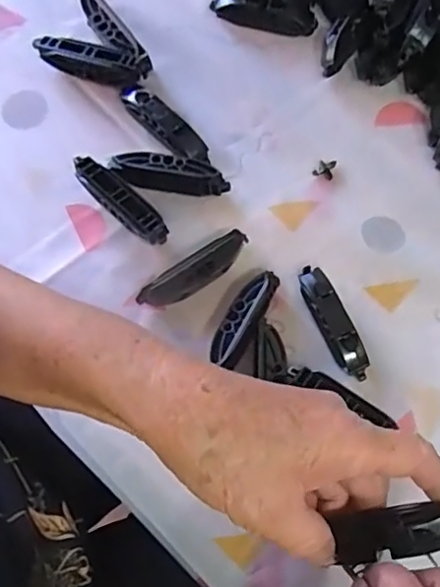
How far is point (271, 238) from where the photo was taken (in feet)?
1.309

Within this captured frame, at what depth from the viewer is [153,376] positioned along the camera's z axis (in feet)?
0.740

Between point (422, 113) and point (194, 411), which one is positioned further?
point (422, 113)

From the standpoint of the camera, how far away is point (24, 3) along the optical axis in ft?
1.594

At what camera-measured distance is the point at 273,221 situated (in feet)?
1.330

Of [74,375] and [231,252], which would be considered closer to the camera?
[74,375]

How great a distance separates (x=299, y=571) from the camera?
31.1 centimetres

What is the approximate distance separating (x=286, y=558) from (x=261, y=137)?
293 mm

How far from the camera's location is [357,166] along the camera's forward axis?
0.416m

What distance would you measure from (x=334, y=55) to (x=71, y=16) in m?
0.200

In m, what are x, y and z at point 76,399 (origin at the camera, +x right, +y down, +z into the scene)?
(-0.059, 0.046, 0.245)

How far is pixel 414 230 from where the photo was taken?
39.4 centimetres

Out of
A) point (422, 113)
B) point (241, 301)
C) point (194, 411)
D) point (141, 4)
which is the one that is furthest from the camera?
point (141, 4)

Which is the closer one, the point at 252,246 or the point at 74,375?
the point at 74,375

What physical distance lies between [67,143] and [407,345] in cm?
27.6

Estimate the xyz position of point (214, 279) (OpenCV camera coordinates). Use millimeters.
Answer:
(-2, -7, 387)

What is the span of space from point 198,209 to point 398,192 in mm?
143

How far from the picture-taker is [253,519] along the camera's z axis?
0.728ft

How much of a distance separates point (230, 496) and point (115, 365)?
69 mm

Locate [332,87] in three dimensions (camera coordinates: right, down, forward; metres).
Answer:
(0.088, -0.153, 0.445)

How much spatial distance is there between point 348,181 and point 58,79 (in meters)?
0.226

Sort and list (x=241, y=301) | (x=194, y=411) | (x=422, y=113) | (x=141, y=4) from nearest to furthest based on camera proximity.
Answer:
(x=194, y=411)
(x=241, y=301)
(x=422, y=113)
(x=141, y=4)

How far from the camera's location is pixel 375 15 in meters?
0.417
